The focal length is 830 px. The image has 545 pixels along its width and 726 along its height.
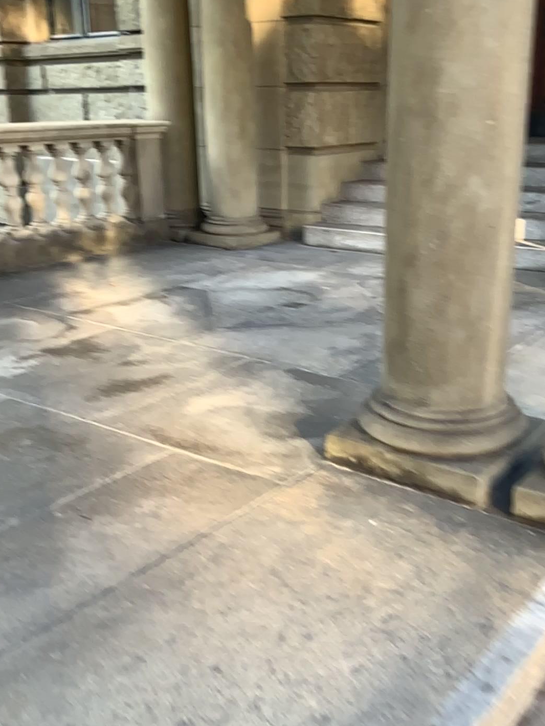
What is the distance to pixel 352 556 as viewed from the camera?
2271mm

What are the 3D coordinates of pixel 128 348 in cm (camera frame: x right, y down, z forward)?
(-71, -7, 415)

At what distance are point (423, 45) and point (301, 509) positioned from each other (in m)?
1.39

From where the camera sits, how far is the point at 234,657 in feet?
6.09

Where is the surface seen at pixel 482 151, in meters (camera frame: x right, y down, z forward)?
(0.61, -0.62, 2.41)

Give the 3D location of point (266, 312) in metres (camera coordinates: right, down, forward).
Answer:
(-0.03, -0.28, 4.67)

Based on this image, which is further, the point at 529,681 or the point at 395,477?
the point at 395,477

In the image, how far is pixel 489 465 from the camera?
2.59 meters

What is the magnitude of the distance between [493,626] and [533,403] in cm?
158

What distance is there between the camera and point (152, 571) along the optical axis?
86.5 inches

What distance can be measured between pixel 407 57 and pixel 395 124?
0.64 ft

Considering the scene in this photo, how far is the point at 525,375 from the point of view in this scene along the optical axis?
3612 mm

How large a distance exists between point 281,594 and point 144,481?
0.80 m

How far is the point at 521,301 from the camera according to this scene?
480 cm

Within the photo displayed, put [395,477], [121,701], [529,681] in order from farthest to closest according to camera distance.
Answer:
[395,477] → [529,681] → [121,701]

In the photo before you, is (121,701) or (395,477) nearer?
(121,701)

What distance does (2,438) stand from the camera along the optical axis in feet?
10.2

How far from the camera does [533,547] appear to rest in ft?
7.55

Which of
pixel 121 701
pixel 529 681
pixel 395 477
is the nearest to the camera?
pixel 121 701

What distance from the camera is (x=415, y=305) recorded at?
255cm

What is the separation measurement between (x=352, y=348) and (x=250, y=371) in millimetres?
586

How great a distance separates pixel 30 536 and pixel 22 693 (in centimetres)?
69
